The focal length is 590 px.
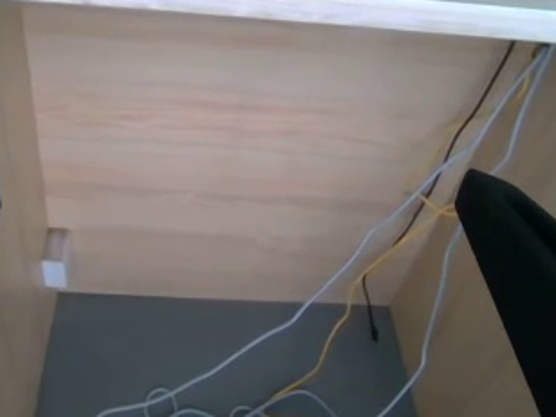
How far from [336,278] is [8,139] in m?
0.746

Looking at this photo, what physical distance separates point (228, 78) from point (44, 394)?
2.219 ft

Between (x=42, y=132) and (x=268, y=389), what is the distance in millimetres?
648

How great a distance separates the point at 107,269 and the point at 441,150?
2.181 ft

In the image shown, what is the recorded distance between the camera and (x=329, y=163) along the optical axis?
1.076 metres

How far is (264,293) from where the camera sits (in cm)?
131.8

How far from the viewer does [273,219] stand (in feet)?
3.803

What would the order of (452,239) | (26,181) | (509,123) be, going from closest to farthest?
(26,181) → (509,123) → (452,239)

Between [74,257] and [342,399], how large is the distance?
59.2 centimetres

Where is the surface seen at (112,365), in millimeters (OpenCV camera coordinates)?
(-322, 310, 1163)

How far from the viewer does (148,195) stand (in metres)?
1.076

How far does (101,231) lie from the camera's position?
1122 mm

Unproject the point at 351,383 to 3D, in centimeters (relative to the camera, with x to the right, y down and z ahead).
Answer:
(14.2, 35.1, 124.8)

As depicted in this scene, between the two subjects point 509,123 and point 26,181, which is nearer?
point 26,181

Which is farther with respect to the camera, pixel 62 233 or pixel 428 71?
pixel 62 233

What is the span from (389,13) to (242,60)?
23.58 inches

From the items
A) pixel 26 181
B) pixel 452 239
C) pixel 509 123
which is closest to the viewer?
pixel 26 181

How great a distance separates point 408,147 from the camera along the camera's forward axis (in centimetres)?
106.8

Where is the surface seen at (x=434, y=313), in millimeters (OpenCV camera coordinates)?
(286, 198, 1193)

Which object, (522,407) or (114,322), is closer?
(522,407)

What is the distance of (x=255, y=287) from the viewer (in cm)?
129.9

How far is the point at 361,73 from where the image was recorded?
0.952 m

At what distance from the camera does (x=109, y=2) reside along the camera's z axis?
304mm
